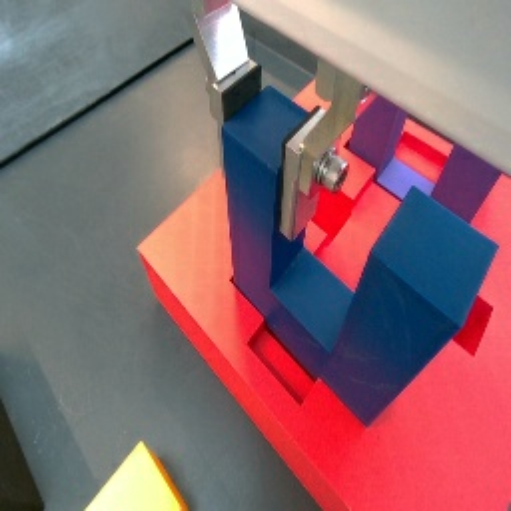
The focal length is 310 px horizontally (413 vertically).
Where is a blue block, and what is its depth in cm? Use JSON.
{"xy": [422, 280], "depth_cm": 9.8}
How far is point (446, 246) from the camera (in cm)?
10.4
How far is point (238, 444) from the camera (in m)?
0.212
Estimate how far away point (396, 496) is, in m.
0.150
